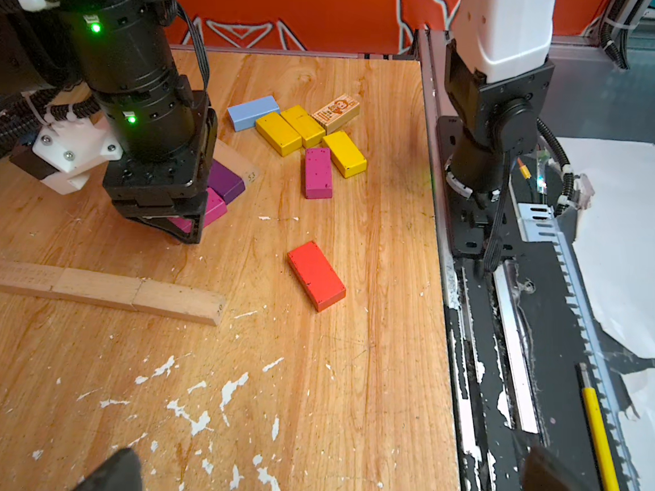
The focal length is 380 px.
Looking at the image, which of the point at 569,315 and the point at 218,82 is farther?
the point at 218,82

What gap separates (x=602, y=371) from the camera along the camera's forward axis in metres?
0.319

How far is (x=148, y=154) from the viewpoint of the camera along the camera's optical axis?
0.912 ft

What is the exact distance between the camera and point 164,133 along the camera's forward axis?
0.885ft

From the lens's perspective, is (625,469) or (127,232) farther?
(127,232)

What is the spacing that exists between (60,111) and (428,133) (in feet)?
1.263

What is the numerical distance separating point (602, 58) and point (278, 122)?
19.95 inches

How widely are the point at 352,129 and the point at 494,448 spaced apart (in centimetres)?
35.8

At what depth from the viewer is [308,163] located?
1.416 ft

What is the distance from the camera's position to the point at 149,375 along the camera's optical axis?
1.039 ft

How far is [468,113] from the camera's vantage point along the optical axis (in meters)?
0.335

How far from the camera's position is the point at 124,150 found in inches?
11.14

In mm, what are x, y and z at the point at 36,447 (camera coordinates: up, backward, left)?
(-141, -287, 217)

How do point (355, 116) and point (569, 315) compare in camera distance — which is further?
point (355, 116)

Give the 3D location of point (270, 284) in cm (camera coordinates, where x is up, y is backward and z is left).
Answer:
(-3.5, -36.5, 5.3)

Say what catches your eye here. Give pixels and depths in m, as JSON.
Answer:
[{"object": "printed block", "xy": [334, 112], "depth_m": 0.481}]

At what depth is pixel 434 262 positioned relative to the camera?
376 millimetres

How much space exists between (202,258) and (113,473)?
1.007 feet
